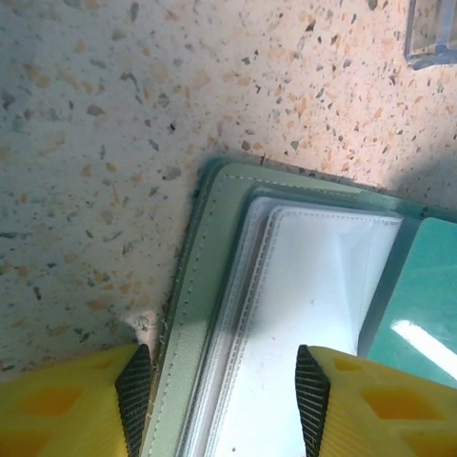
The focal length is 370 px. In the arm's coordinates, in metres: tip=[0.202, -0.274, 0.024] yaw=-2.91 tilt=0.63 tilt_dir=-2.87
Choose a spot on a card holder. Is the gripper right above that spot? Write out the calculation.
Card holder: pixel (218, 239)
Spot straight below the gripper: (214, 355)
Offset right in the image ≈ 0.006 m
Offset up in the image ≈ 0.029 m
Image right, in the arm's axes = (cos(yaw), sin(yaw)) = (cos(-2.91), sin(-2.91)) = (-0.973, -0.230)
Image up, in the arm's axes = (-sin(yaw), cos(yaw)) = (0.230, -0.973)
Move = offset right · image right + offset up · image up = 0.006 · (-0.973, -0.230) + 0.029 · (0.230, -0.973) = (0.001, -0.030) m
New position = tip + move = (0.202, -0.274) + (0.001, -0.030) = (0.203, -0.304) m
Length of the move = √(0.001² + (-0.030)²) = 0.030 m
Lined up (within 0.02 m)? 0.030 ≥ 0.02, so no
